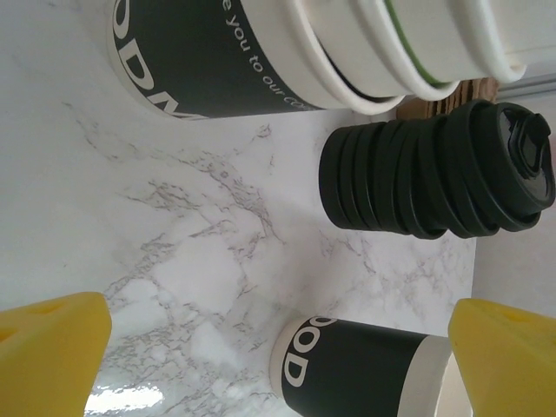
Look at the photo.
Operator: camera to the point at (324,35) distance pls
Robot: About 0.079 metres
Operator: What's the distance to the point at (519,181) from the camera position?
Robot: About 0.188 metres
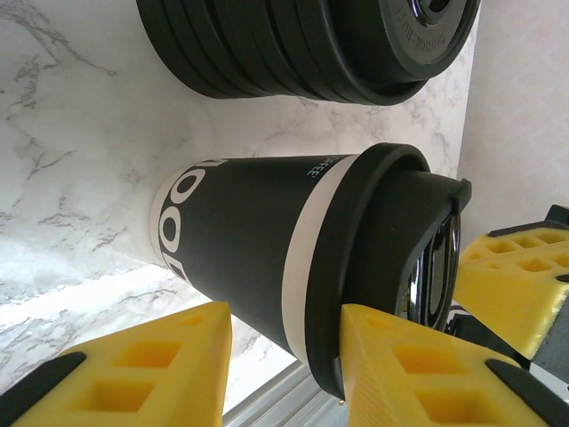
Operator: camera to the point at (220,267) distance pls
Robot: About 0.125 metres
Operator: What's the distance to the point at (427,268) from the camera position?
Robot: About 0.109 metres
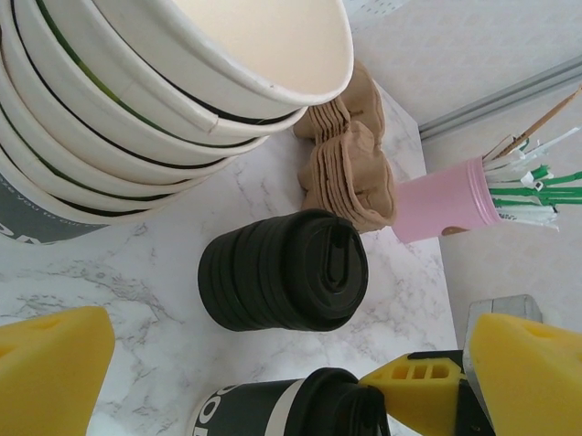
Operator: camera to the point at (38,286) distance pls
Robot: About 0.212 metres
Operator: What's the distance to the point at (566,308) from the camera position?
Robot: About 0.645 metres
